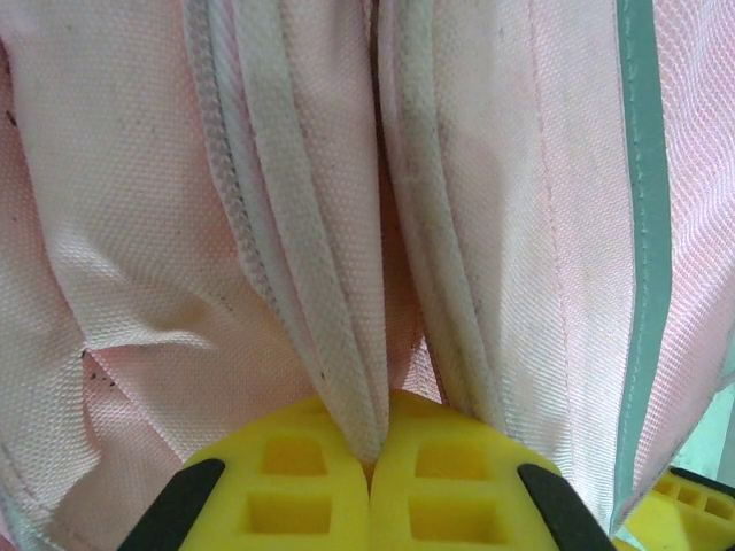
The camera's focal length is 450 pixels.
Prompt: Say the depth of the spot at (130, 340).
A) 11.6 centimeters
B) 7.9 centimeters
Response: B)

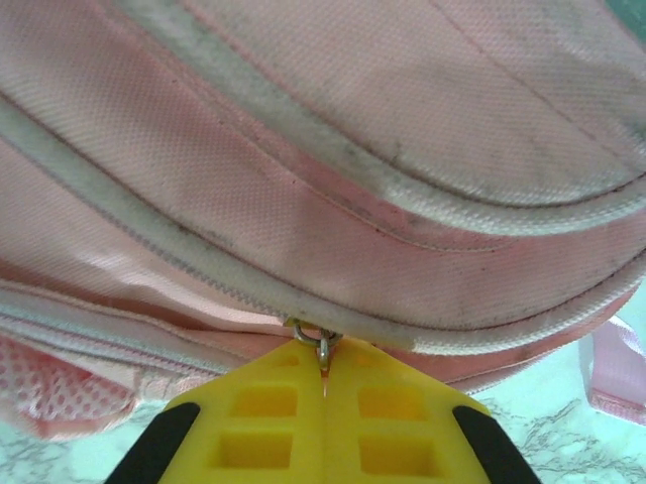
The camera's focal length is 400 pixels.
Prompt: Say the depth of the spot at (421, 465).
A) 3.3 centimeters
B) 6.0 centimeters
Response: B)

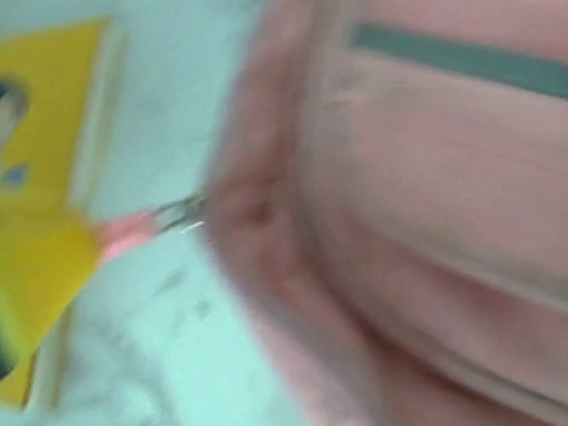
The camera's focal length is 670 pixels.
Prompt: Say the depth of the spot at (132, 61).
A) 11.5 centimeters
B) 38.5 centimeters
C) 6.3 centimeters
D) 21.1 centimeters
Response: B)

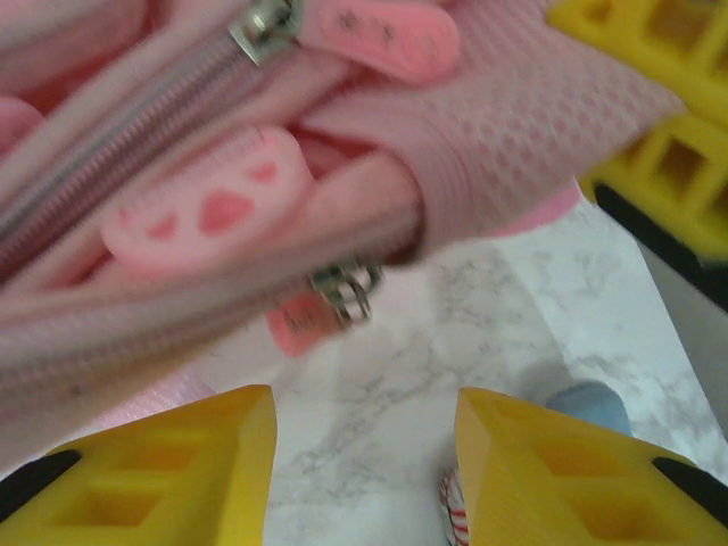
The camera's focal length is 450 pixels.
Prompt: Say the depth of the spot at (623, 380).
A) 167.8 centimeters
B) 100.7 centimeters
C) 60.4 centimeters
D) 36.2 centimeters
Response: D)

